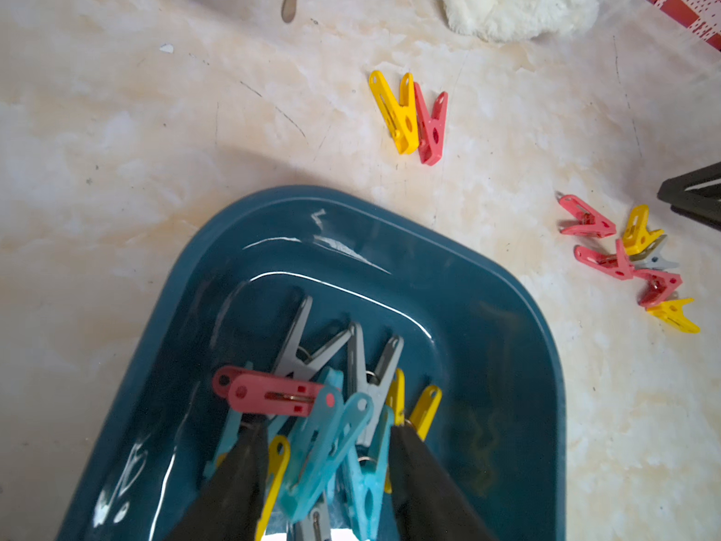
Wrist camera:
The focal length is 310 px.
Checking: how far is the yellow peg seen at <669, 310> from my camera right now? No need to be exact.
10 inches
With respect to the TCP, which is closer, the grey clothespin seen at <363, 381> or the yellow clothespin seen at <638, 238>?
the grey clothespin
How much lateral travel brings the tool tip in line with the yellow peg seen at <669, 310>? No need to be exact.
right: 11 inches
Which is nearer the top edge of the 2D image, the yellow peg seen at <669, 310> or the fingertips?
the yellow peg seen at <669, 310>
